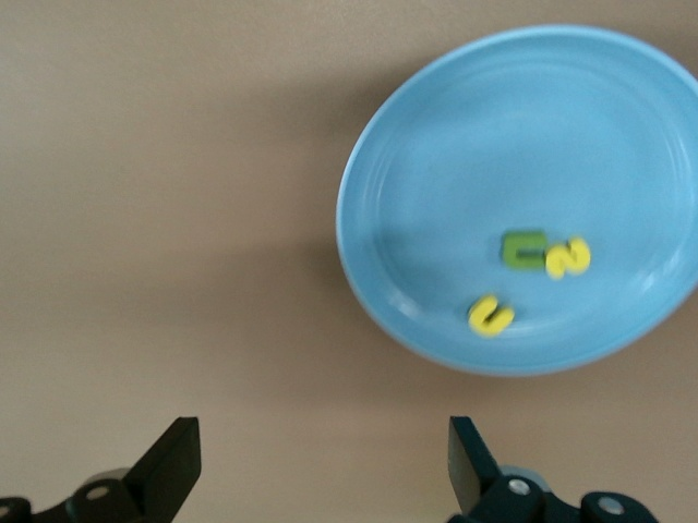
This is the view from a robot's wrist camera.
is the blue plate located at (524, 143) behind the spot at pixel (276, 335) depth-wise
nope
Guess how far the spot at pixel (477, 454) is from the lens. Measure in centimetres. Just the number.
12.1
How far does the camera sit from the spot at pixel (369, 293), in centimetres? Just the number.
26.1
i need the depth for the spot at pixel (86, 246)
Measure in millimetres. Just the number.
305
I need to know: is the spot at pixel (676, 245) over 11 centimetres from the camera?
yep
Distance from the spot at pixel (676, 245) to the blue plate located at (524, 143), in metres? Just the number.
0.100
